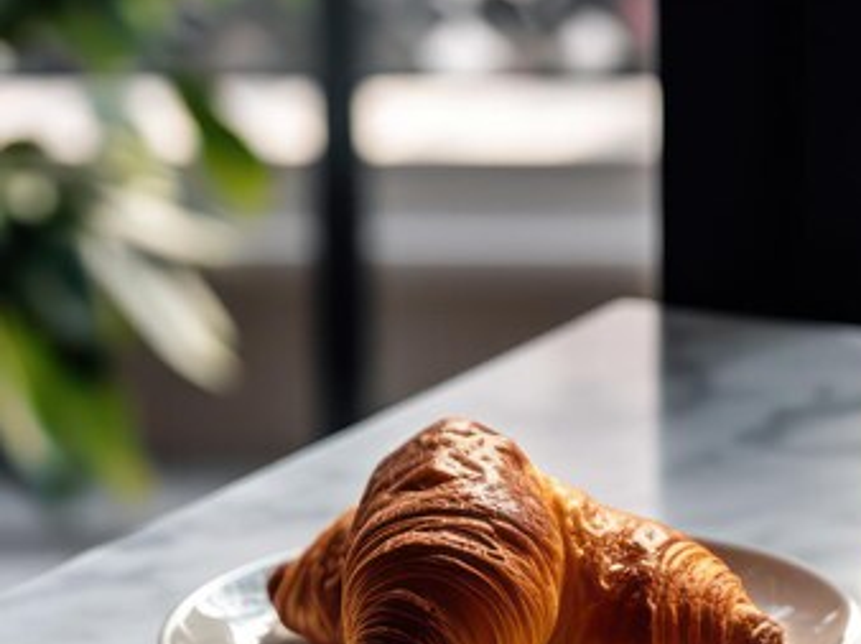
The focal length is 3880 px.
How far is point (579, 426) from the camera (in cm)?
136.6
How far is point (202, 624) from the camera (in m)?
1.092
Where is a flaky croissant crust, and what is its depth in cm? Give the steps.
Position in the image: (518, 596)
Opposite edges: (284, 566), (783, 637)
Apparent span = sqrt((783 - 284)^2 + (637 - 566)^2) = 504 px
Real span: about 13.3 cm
Depth = focal length * real span / apparent span = 3880 * 13.3 / 504 = 102.4 cm
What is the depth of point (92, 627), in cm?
114.6
